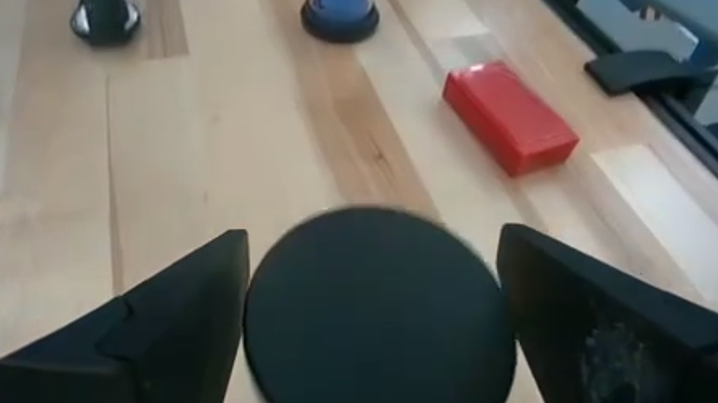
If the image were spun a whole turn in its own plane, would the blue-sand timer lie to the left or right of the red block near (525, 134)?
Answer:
left
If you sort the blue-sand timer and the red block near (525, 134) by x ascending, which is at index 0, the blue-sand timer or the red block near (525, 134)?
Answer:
the blue-sand timer
